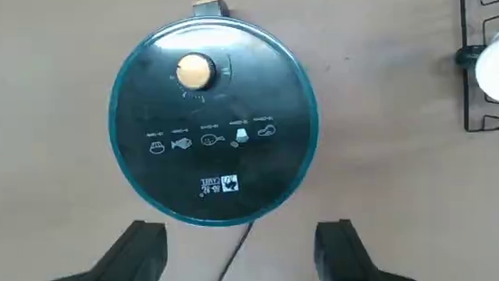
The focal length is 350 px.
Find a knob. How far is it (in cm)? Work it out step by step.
Pixel: (194, 70)
Opposite edges: (176, 71), (211, 71)
Apparent span = 211 - 176 = 35 px
Physical span ≈ 3.3 cm
Distance from the camera = focal length · physical span / apparent span = 350 · 3.3 / 35 = 33.0 cm
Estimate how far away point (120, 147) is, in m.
0.353
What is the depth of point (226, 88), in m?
0.338
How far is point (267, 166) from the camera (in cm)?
34.5
